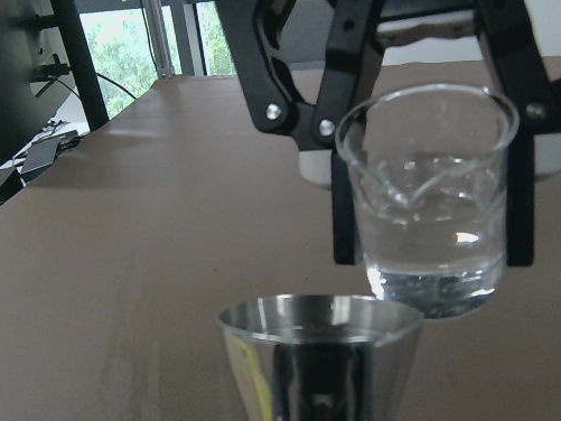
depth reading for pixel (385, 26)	15.5 centimetres.
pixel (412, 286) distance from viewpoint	15.9 centimetres.
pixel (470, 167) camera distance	14.5 centimetres.
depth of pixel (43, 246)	59.6 centimetres.
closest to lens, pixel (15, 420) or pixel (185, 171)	Pixel (15, 420).
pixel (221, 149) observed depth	81.1 centimetres.
